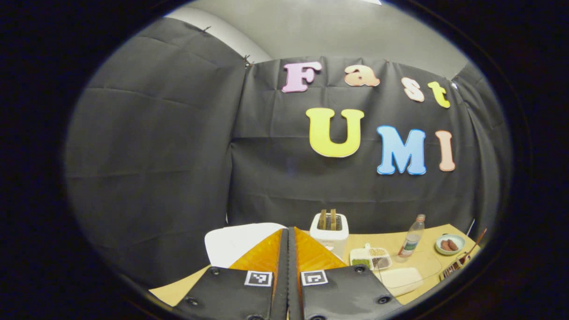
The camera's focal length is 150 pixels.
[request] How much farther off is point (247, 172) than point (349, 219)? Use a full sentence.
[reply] Behind point (349, 219), at a greater camera distance, sits point (247, 172), by 24.6 centimeters.
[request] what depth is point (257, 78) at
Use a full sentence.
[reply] The z-distance from the camera to point (257, 78) is 109.0 centimeters.
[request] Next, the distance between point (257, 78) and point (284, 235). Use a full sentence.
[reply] Point (257, 78) and point (284, 235) sit about 132.1 centimeters from each other.
